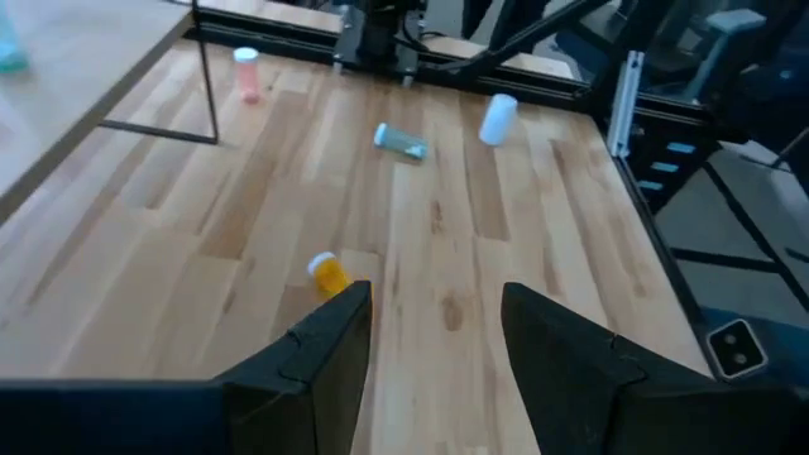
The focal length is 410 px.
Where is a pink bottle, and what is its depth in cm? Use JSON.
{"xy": [245, 54], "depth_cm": 48.0}
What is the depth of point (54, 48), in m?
0.280
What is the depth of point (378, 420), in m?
0.297
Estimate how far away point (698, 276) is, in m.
1.699
